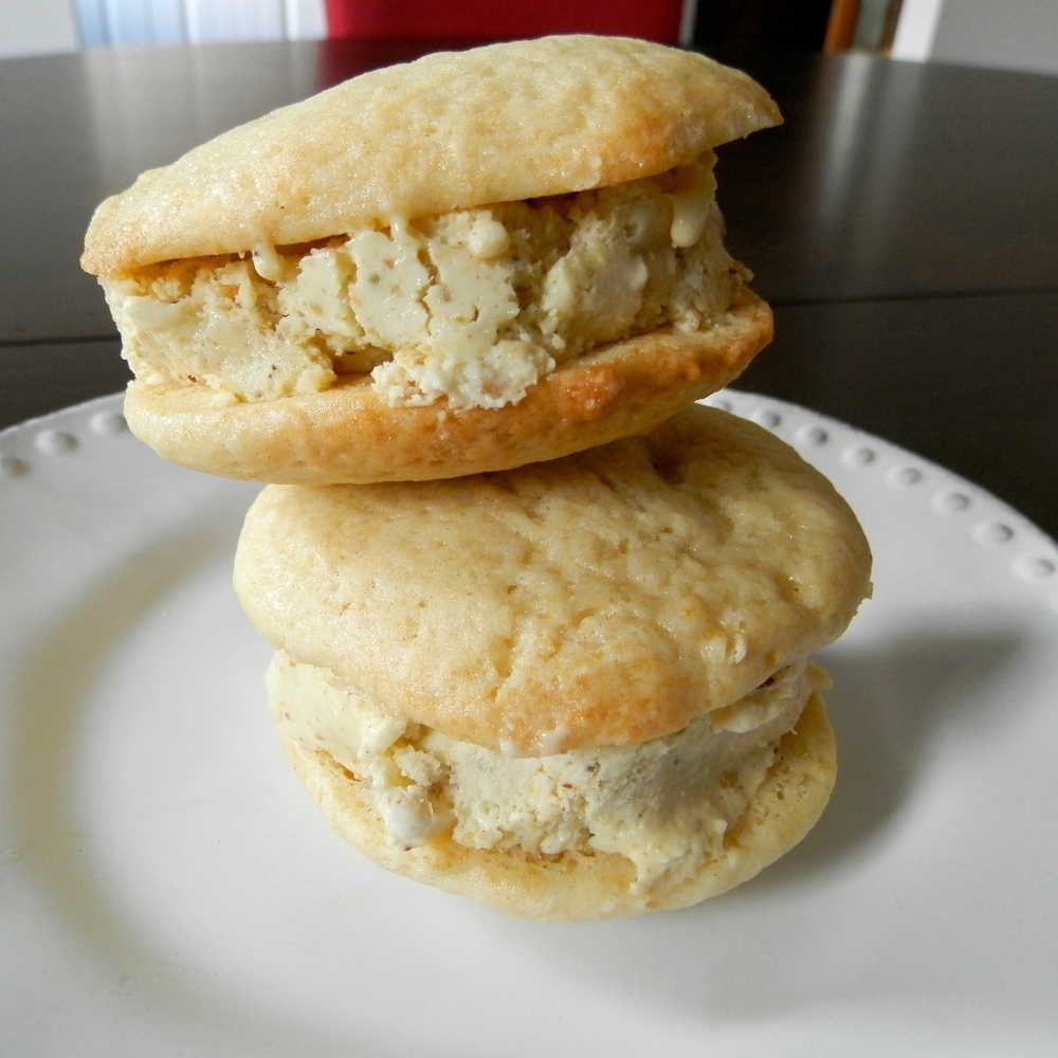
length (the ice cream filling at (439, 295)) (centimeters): 6
